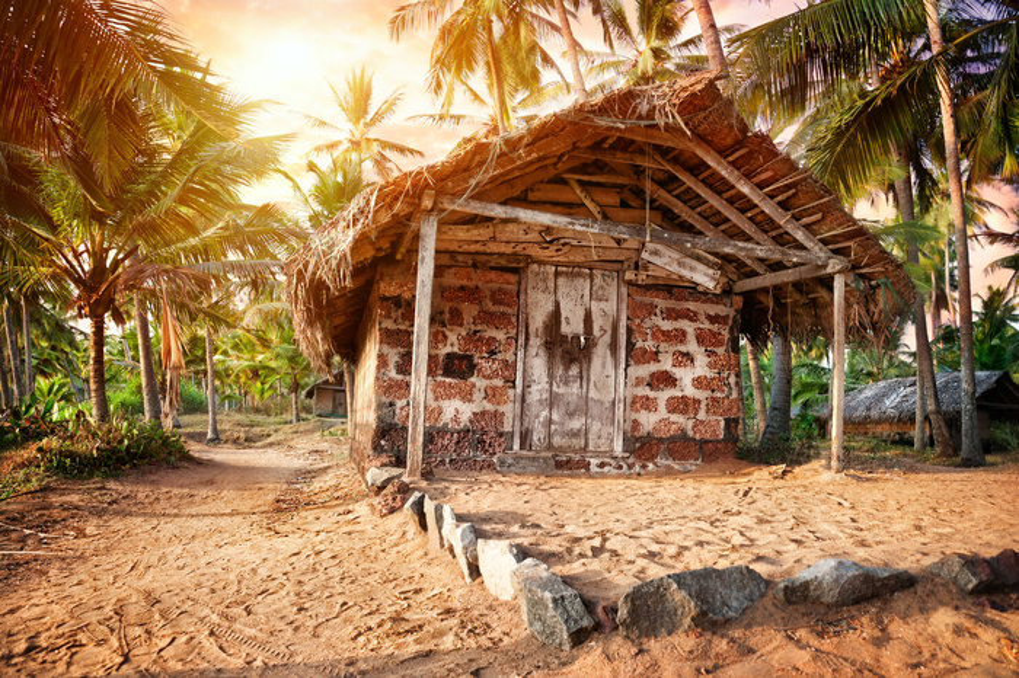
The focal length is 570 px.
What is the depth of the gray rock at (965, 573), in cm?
239.6
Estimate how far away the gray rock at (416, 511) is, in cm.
401.2
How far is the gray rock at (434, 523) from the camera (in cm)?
359.9
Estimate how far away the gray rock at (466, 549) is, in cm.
306.8
